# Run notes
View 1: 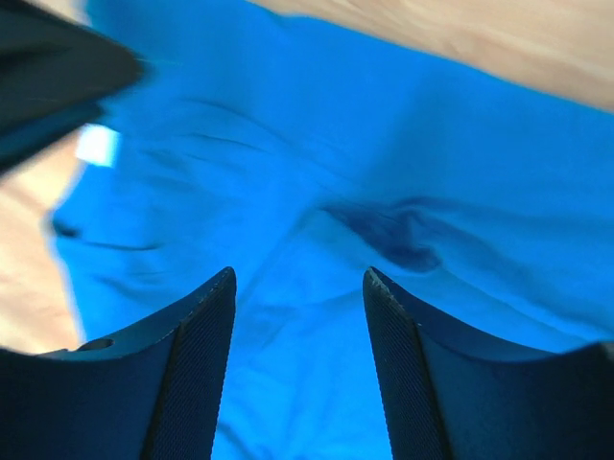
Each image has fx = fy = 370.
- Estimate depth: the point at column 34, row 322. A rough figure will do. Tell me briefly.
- I'd say 12 in.
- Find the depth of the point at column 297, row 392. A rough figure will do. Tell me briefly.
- Its depth is about 9 in.
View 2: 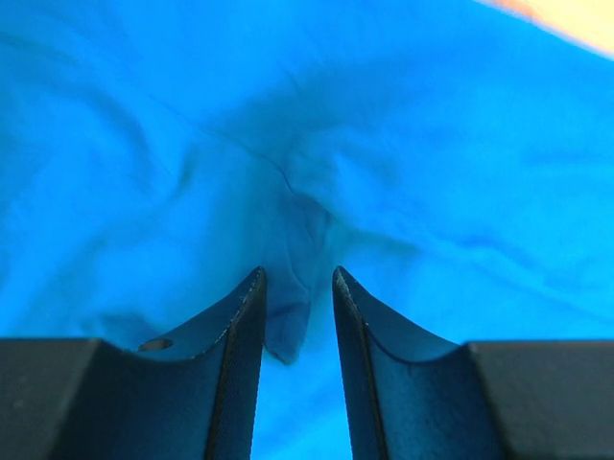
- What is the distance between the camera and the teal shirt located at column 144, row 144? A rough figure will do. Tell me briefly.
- Roughly 5 in.
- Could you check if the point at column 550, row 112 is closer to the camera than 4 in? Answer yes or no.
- No.
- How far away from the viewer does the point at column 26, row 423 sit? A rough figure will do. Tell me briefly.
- Estimated at 1 in.
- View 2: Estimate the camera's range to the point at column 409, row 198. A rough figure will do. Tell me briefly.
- 6 in, roughly.
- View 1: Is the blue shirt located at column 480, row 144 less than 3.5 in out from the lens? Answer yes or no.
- No.
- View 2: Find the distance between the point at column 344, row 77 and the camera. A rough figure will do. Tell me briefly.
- 5 in from the camera.
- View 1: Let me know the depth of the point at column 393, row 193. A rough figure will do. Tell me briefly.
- It's 7 in away.
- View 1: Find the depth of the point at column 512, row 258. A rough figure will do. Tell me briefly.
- Approximately 7 in.
